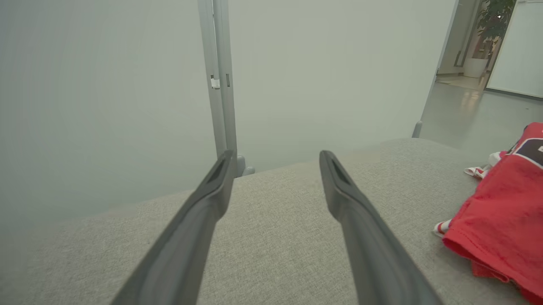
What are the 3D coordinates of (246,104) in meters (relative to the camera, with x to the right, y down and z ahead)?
(-0.074, -0.123, 0.628)

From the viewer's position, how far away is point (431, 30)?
81.6 cm

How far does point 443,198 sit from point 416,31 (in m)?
0.781

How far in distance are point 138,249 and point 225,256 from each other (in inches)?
3.85

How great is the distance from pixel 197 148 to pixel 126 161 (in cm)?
17.9

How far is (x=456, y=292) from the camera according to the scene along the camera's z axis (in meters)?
0.182

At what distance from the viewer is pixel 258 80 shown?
61.2cm

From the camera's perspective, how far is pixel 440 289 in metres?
0.185

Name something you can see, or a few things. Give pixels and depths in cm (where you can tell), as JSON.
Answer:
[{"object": "grey post", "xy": [224, 77], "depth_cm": 56.6}, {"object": "garment", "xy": [500, 220], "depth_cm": 19.0}, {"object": "potted plant", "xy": [492, 21]}, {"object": "bare tabletop", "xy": [275, 237], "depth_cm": 23.8}]

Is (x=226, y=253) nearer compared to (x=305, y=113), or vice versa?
(x=226, y=253)

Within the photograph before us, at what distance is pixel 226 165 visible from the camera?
3.70 inches

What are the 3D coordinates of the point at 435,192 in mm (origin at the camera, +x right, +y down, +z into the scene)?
(257, 74, 318)

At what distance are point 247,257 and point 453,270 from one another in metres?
0.212

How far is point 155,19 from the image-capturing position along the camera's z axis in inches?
17.40

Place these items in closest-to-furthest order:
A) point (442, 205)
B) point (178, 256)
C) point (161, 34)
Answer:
point (178, 256), point (442, 205), point (161, 34)

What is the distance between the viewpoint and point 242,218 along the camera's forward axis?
0.266 meters

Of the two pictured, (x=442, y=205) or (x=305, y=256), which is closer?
(x=305, y=256)

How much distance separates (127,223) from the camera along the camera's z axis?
26.2 centimetres
